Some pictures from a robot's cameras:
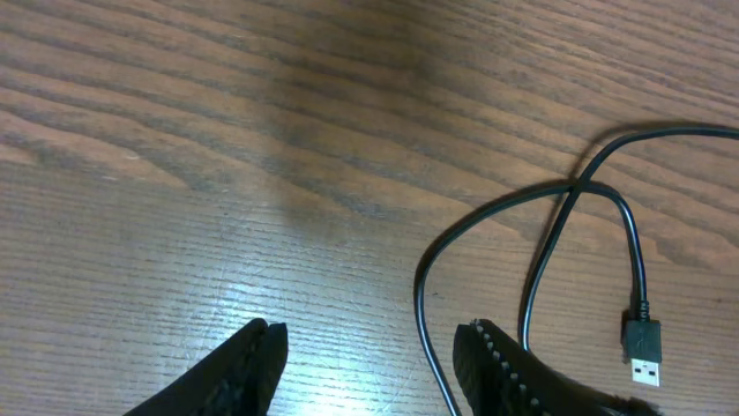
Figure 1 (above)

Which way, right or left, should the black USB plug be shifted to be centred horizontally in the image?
left
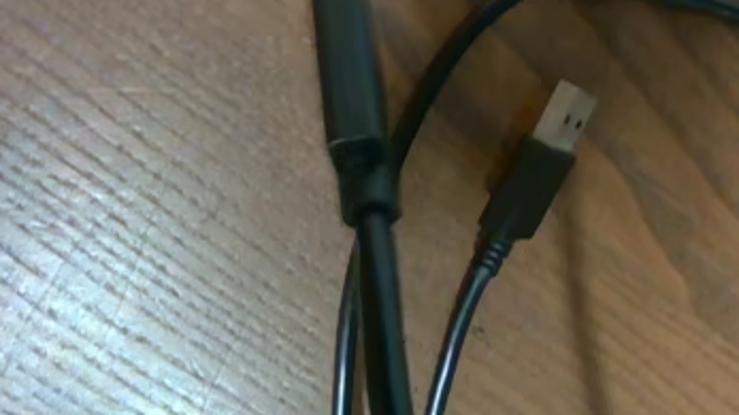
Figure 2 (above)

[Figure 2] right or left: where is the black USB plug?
right
